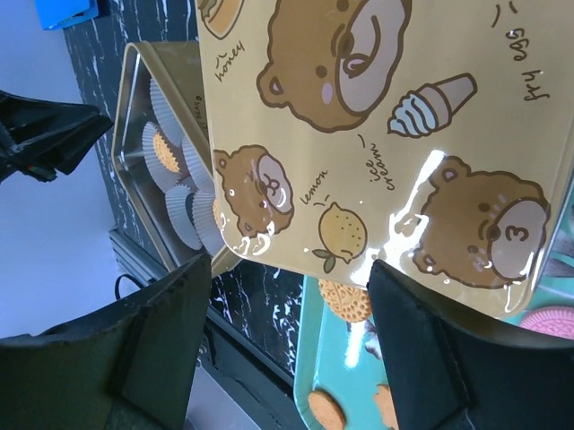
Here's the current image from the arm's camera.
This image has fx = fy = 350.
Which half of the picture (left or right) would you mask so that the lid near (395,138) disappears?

right

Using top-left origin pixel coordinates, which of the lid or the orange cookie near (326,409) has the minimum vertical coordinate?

the lid

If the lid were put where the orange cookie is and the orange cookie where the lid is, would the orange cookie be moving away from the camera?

no

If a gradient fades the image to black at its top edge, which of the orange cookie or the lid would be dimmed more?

the lid

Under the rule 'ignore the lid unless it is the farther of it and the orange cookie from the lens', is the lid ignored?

yes

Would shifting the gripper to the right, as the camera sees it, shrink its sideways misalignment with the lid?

yes

